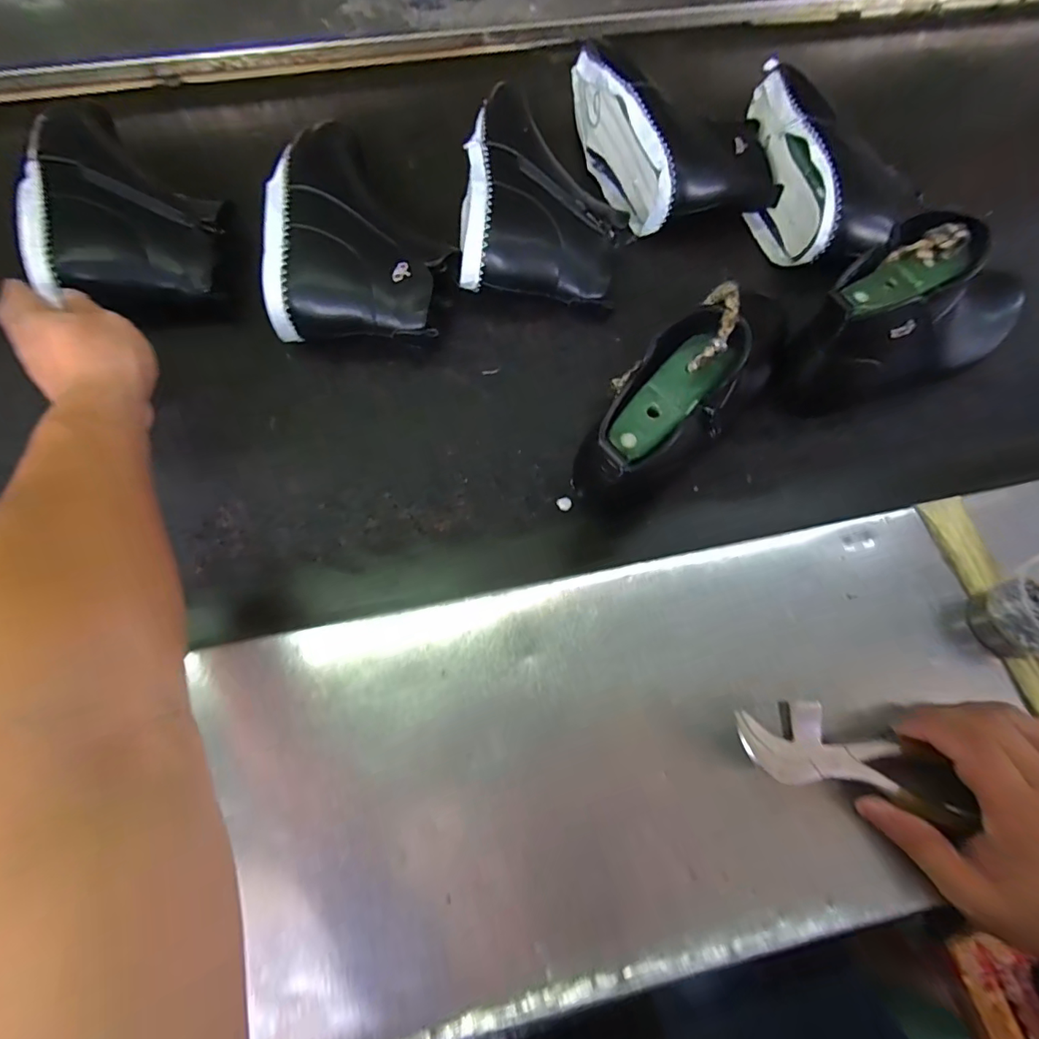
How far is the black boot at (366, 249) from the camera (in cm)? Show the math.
Opposite edges: (336, 121), (336, 338)
Actual span: about 20.5 cm
Span in the image = 338 - 121 = 217 px
Focal length: about 510 px
Depth = focal length * actual span / span in the image = 510 * 20.5 / 217 = 48.2 cm
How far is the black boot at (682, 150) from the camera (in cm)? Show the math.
Opposite edges: (595, 41), (641, 238)
Actual span: about 20.9 cm
Span in the image = sqrt((641 - 595)^2 + (238 - 41)^2) = 202 px
Depth = focal length * actual span / span in the image = 510 * 20.9 / 202 = 52.8 cm
